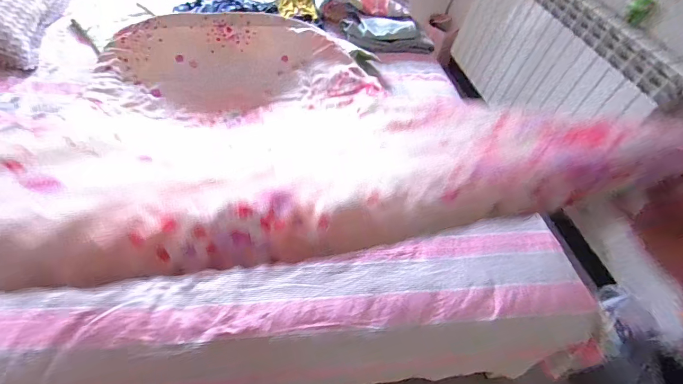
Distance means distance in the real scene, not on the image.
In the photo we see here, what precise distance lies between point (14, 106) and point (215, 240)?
129.6 centimetres

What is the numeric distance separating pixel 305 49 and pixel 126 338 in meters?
0.767

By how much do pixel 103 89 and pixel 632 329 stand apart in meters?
1.878

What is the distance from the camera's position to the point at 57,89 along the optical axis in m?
1.131

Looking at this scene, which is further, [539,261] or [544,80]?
[544,80]

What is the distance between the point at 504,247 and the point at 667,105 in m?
0.841

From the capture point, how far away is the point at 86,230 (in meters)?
0.221

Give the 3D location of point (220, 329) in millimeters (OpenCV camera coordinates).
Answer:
(-255, 287, 762)

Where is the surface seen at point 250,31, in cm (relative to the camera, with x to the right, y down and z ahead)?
(-22.6, -39.9, 88.4)

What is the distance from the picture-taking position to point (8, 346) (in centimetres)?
67.1

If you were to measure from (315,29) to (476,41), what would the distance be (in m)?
1.761

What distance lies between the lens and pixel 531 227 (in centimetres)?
108.2

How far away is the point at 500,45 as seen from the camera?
215.7cm

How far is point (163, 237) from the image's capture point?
0.235 m

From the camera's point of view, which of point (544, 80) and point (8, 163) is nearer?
point (8, 163)

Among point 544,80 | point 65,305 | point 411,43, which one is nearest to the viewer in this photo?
point 65,305

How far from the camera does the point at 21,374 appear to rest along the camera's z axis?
66.0 centimetres

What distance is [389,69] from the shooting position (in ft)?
5.129

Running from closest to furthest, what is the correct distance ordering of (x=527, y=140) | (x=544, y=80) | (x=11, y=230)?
(x=11, y=230) → (x=527, y=140) → (x=544, y=80)

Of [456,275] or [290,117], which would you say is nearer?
[290,117]

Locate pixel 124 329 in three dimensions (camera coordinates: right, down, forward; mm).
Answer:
(-440, 277, 725)

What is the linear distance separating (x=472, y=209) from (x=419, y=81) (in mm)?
1345

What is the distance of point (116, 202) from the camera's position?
0.807 ft
